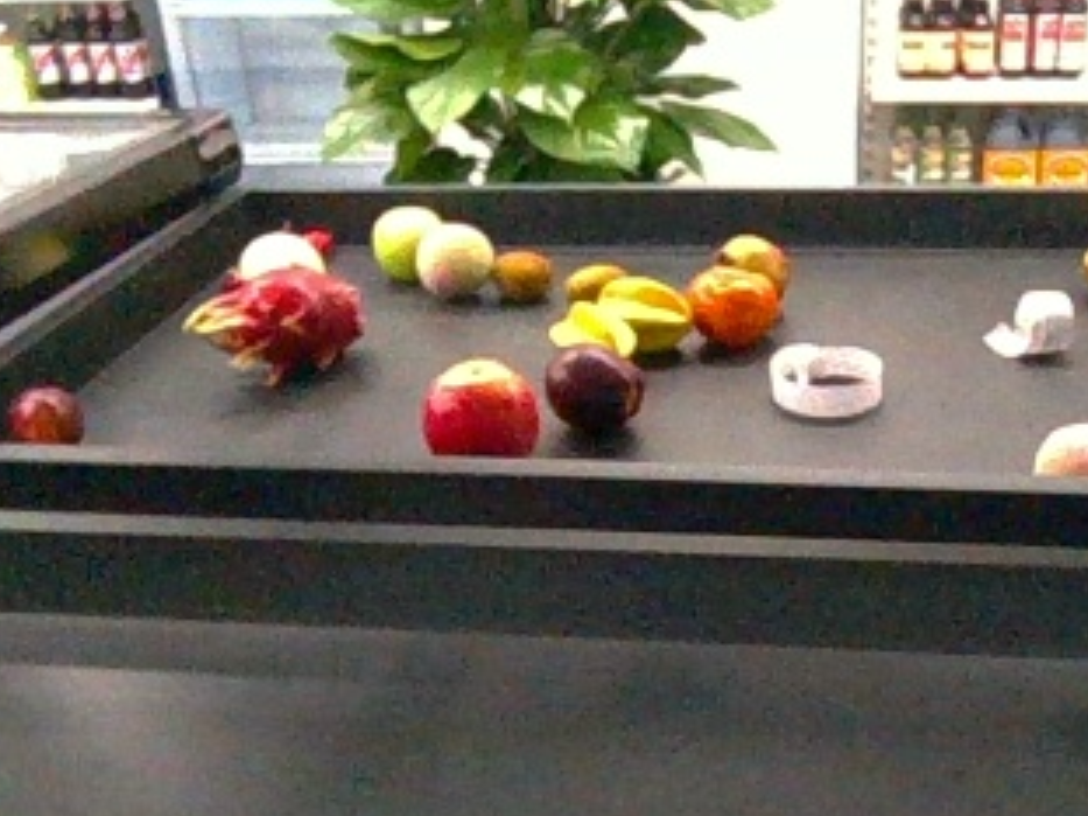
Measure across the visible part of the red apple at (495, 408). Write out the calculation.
True span ≈ 8.8 cm
Opposite edges: (425, 408), (537, 408)
Apparent span = 537 - 425 = 112 px
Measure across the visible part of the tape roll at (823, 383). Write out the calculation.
True span ≈ 9.1 cm
Opposite edges: (774, 381), (879, 381)
Apparent span = 879 - 774 = 105 px
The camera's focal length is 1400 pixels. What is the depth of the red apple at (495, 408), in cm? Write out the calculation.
Distance = focal length * true span / apparent span = 1400 * 8.8 / 112 = 110.0 cm
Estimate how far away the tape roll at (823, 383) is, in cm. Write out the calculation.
Distance = focal length * true span / apparent span = 1400 * 9.1 / 105 = 121.3 cm
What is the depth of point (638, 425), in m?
1.196
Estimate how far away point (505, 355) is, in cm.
132.5
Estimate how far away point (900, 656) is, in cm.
89.2
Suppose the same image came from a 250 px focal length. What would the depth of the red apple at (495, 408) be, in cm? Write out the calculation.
Distance = focal length * true span / apparent span = 250 * 8.8 / 112 = 19.6 cm
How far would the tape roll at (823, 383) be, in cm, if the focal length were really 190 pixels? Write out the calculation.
Distance = focal length * true span / apparent span = 190 * 9.1 / 105 = 16.5 cm
